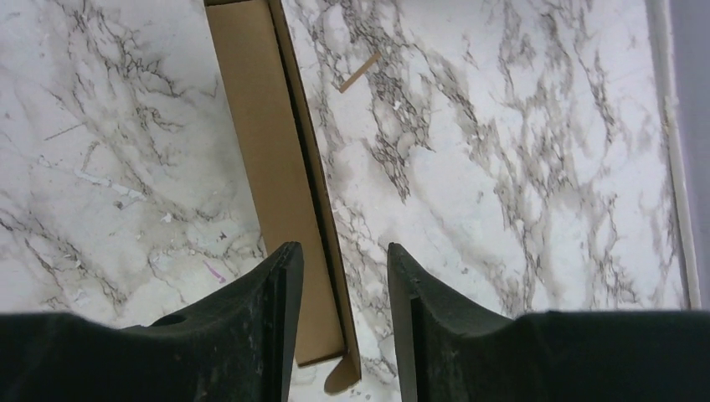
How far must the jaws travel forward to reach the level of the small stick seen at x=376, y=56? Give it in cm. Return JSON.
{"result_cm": 22.6}
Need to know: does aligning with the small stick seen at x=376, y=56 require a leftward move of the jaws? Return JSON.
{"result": false}
